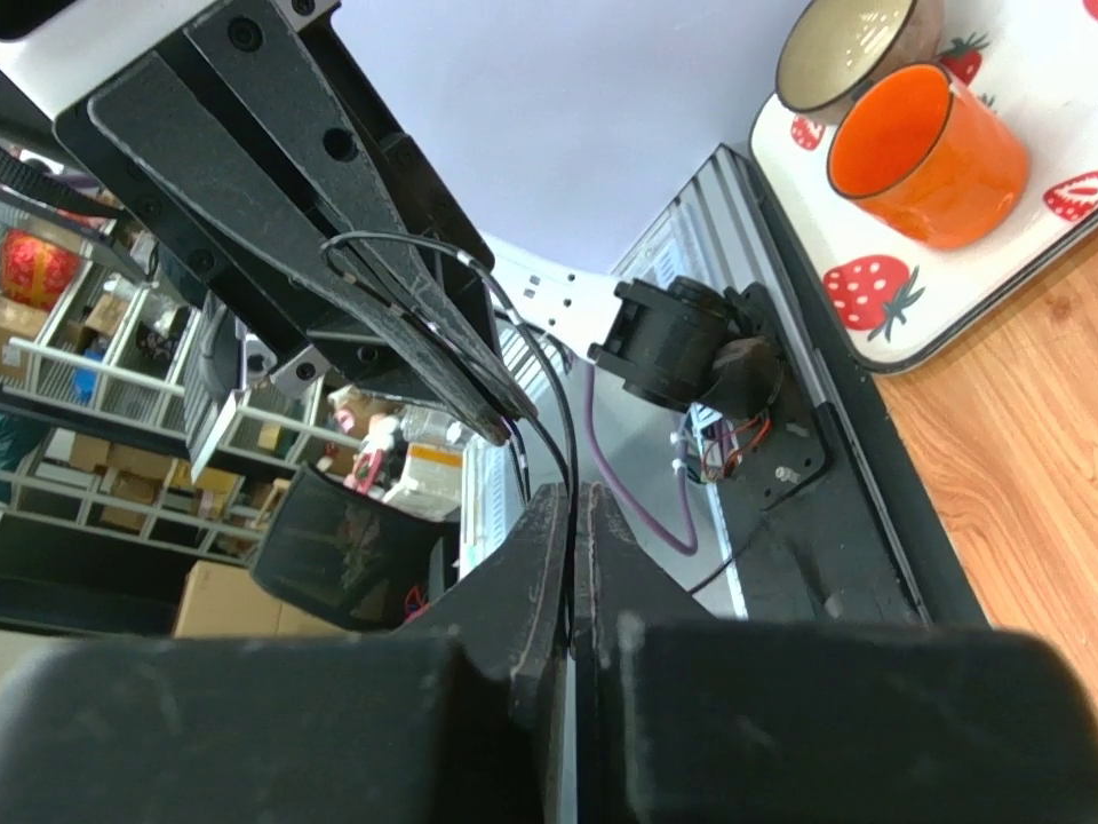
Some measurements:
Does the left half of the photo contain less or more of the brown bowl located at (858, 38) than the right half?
less
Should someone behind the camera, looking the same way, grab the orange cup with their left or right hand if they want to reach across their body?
left
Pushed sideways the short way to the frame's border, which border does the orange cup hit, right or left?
right
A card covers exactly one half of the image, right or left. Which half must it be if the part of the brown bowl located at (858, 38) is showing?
left
